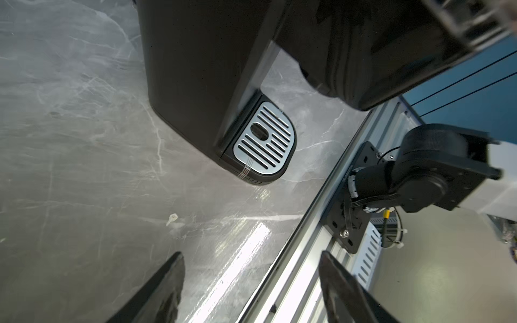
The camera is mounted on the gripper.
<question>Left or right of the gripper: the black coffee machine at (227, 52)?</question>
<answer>left</answer>
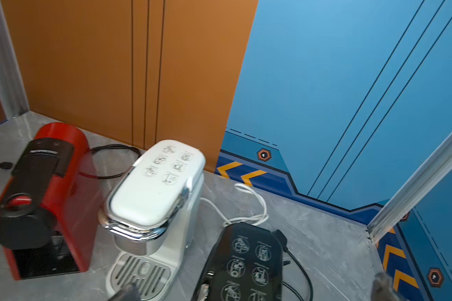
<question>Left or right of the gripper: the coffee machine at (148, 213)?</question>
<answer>left</answer>
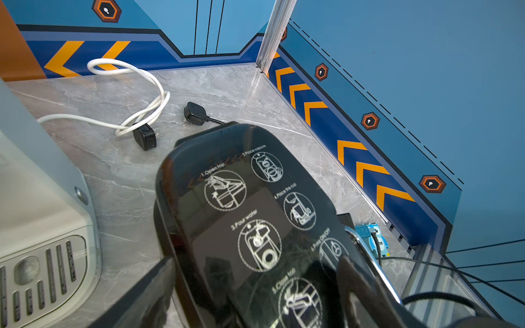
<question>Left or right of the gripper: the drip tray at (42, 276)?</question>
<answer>left</answer>
